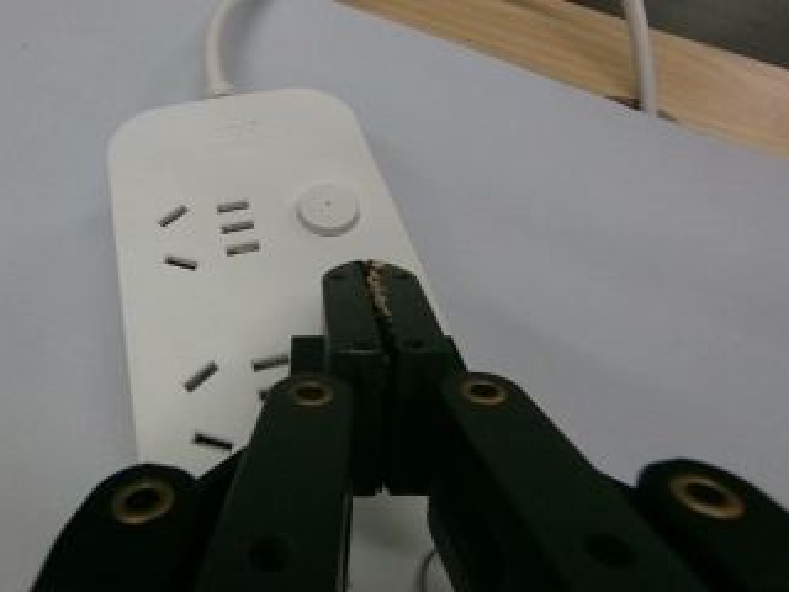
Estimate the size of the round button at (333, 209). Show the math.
Actual span ≈ 1.4 cm
Endpoints: (299, 209), (358, 209)
Span in the image = 358 − 299 = 59 px
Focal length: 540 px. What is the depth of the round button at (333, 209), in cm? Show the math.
Depth = focal length × actual span / span in the image = 540 × 1.4 / 59 = 12.8 cm
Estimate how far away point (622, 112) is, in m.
0.206
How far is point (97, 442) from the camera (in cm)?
12.8
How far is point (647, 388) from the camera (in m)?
0.143
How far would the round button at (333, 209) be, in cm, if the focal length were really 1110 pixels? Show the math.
Depth = focal length × actual span / span in the image = 1110 × 1.4 / 59 = 26.3 cm
